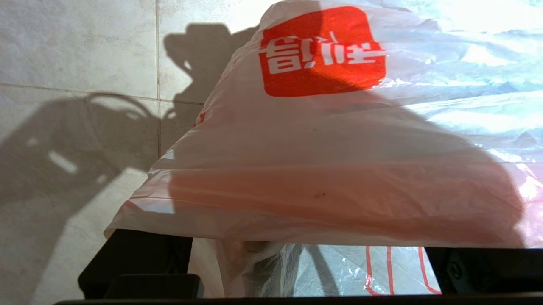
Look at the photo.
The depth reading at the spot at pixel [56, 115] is 347 mm.
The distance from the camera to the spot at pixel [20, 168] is 365 mm.
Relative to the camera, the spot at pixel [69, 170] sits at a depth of 371 mm.
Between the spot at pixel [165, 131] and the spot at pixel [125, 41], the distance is 117 mm.
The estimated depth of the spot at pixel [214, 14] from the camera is 329 mm.
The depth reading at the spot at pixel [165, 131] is 367 mm.
